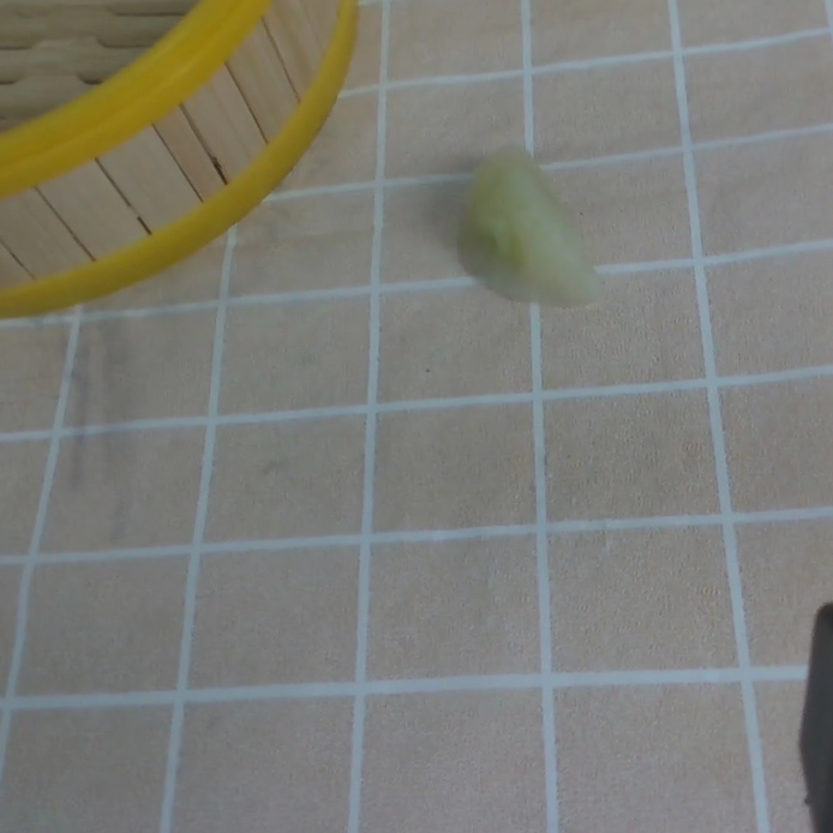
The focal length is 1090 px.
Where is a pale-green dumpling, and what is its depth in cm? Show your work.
Location: (523, 243)
Endpoints: (475, 175), (559, 305)
Apparent span = √((559 - 475)² + (305 - 175)²) = 155 px
Actual span ≈ 4.6 cm
Distance = focal length · actual span / apparent span = 1090 · 4.6 / 155 = 32.3 cm
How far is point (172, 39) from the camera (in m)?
0.30
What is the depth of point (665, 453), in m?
0.29
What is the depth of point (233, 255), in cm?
34.7
